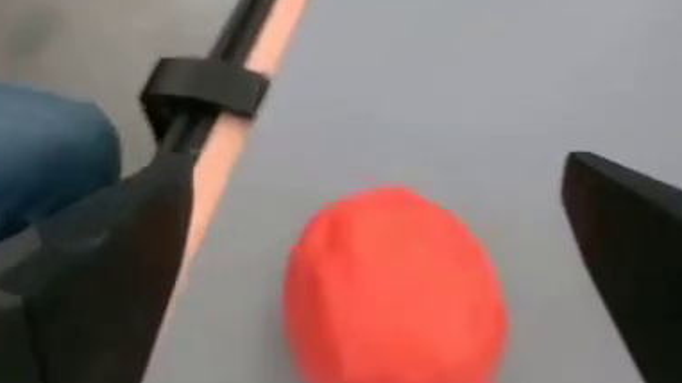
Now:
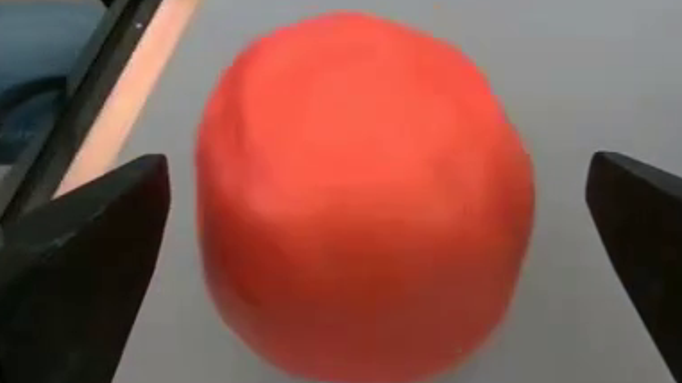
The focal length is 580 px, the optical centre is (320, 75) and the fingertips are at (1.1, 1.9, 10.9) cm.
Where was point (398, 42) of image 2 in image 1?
[440, 219]
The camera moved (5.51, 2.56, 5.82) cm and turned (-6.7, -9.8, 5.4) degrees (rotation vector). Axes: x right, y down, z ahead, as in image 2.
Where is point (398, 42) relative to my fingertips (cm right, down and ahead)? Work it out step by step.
Match in image 1: (440, 219)
Lens distortion: small
Without the rotation = (440, 219) rotated by (6.7, 9.8, -5.4) degrees = (555, 137)
Shift in x = 555 - 398 = 157 px
Pixels from centre = 555 - 320 = 235 px
Depth = (focal length * move right - pixels from centre * move ahead) / shift = (580 * 5.51 - 235 * 5.82) / 157 = (3195.8 - 1367.7) / 157 = 1828.1 / 157 = 11.6 cm
Right of the camera = (x - centre x) * depth / focal length = (398 - 320) * 11.6 / 580 = 1.6 cm
Down from the camera = (y - centre y) * depth / focal length = (42 - 75) * 11.6 / 580 = -0.7 cm
Offset = (right, down, depth) - fingertips = (1.6, -0.7, 11.6) - (1.1, 1.9, 10.9) = (0.5, -2.6, 0.7) cm
Would closing now pinch that exact spot? no
